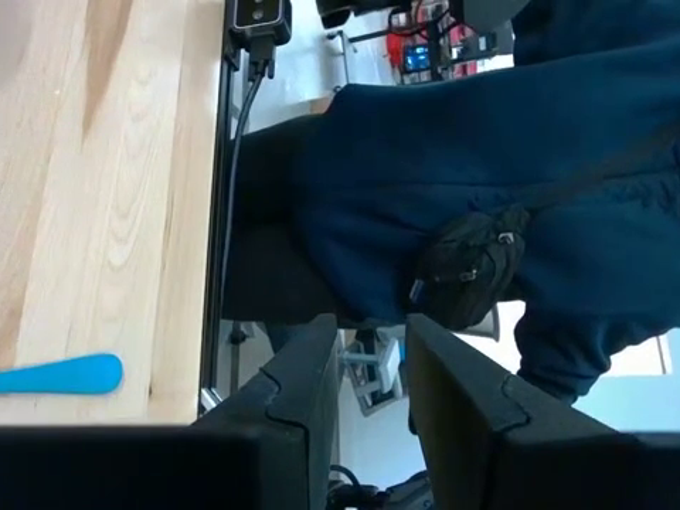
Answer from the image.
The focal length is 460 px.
In the wrist camera image, does the gripper need to move up or down to point straight at the blue handle?
Answer:
down
Before grasping the blue handle, should you move the gripper right?
Answer:
no
Moving forward 16 centimeters along where it's aimed, does the hand stay short of the blue handle?
Answer:
no
